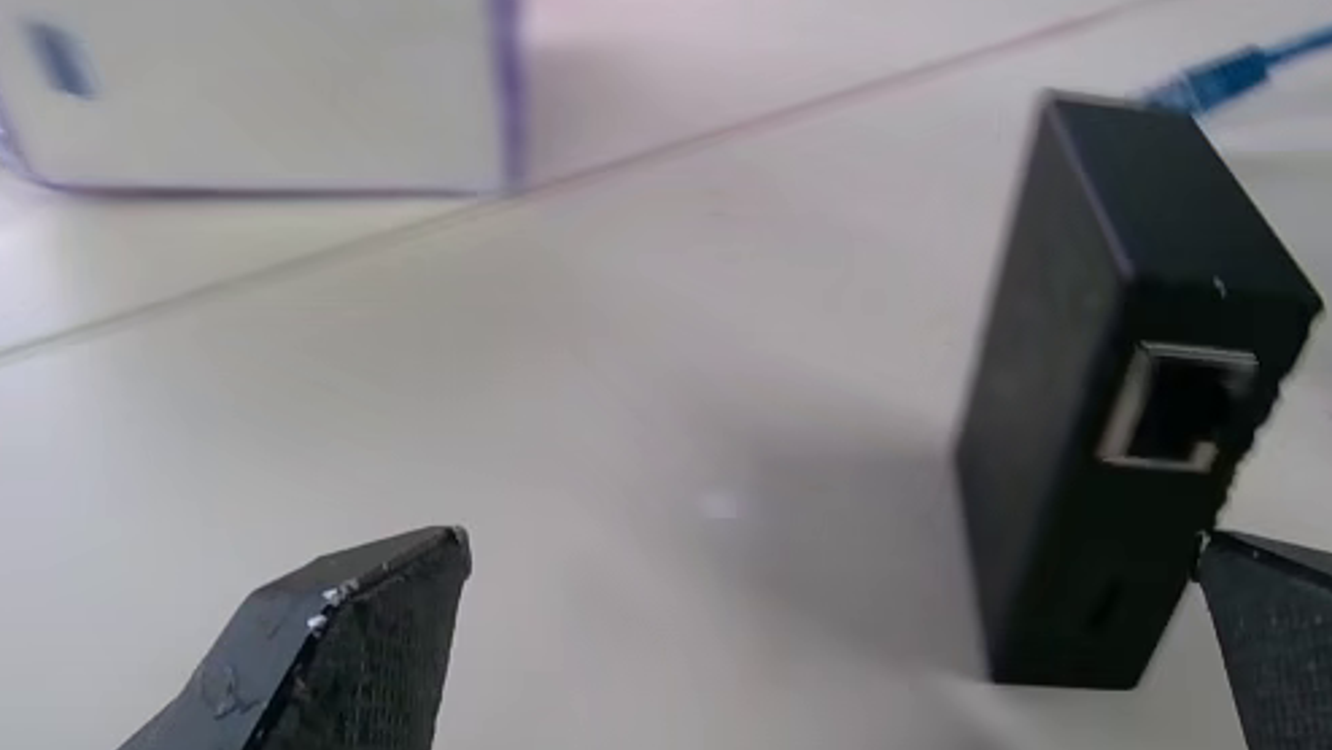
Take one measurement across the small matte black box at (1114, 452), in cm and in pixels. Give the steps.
Physical size ≈ 7.0 cm
Edges: (1053, 684), (1201, 132)
Size in the image = √((1201 − 1053)² + (684 − 132)²) = 571 px
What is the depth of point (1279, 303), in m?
0.102
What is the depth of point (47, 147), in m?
0.205
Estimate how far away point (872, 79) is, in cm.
28.4
